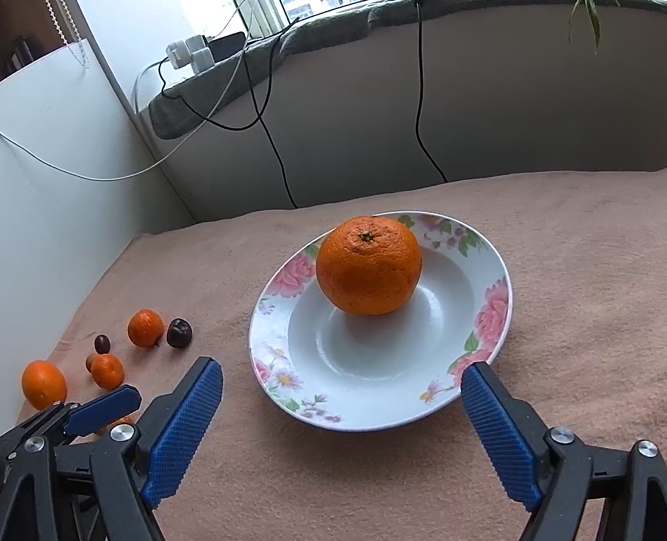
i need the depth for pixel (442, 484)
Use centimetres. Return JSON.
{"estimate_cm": 14}
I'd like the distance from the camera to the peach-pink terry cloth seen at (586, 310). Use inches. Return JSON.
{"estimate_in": 7}
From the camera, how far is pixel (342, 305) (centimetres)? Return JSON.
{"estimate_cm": 22}
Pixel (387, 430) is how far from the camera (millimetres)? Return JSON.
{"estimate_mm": 178}
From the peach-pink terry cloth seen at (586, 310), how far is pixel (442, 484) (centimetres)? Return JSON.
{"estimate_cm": 14}
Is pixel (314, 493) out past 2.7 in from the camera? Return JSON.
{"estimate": true}
